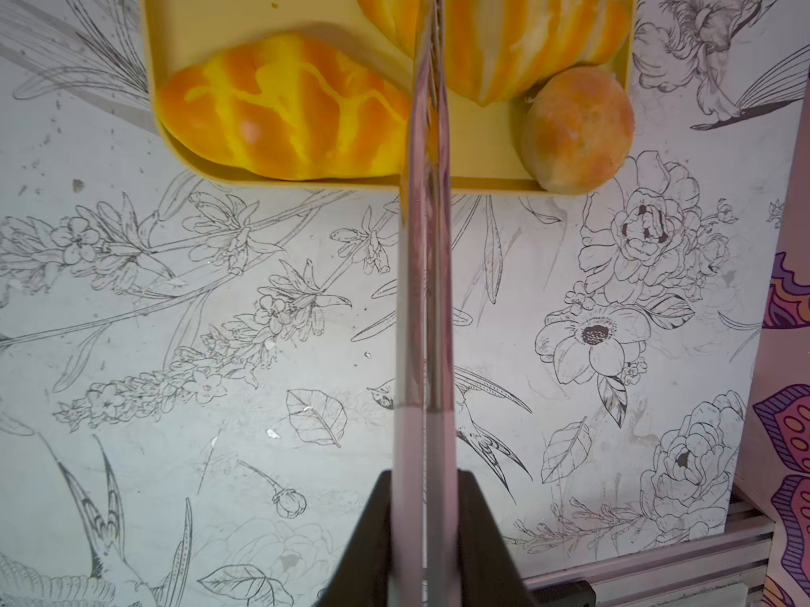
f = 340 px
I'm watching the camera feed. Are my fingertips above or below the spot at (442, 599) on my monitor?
In the 2D image, the fingertips are above the spot at (442, 599).
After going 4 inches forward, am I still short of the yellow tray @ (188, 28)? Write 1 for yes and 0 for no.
1
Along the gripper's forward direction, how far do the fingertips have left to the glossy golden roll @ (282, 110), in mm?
111 millimeters ahead.
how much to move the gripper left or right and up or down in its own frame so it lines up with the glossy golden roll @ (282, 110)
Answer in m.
The gripper should go 0.067 meters left and 0.090 meters up.
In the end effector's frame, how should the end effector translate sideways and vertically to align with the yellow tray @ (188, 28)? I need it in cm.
In the end effector's frame, pointing the fingers straight at the yellow tray @ (188, 28) calls for a shift of 12.2 centimeters left and 12.4 centimeters up.
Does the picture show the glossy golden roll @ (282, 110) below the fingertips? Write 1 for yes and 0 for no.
0.
